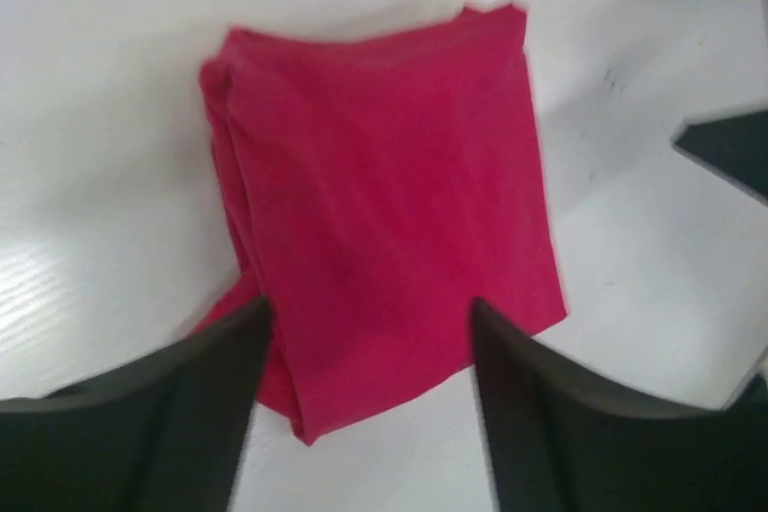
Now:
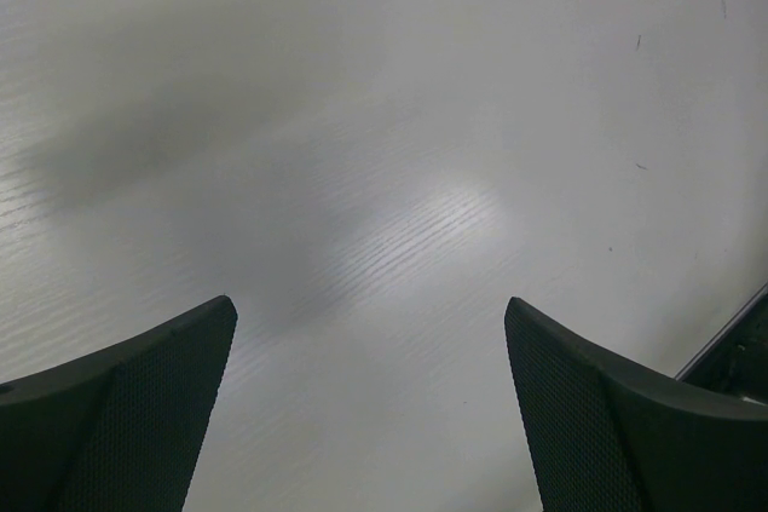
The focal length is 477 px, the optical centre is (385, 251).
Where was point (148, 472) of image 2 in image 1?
on the gripper
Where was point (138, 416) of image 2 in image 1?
on the gripper
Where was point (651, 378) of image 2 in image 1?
on the gripper
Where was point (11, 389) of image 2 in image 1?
on the gripper
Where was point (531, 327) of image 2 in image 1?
on the gripper
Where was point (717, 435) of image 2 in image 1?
on the gripper
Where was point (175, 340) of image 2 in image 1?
on the gripper
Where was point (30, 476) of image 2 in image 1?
on the gripper
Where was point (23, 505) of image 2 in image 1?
on the gripper
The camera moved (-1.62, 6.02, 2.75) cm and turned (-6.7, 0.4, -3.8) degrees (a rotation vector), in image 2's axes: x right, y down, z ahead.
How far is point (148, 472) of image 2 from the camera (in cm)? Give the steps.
Match in image 1: it moves with the camera, so can't triangulate
Estimated depth ~ 9.6 cm
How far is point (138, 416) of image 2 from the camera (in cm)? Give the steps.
Match in image 1: it moves with the camera, so can't triangulate
Estimated depth ~ 9.2 cm
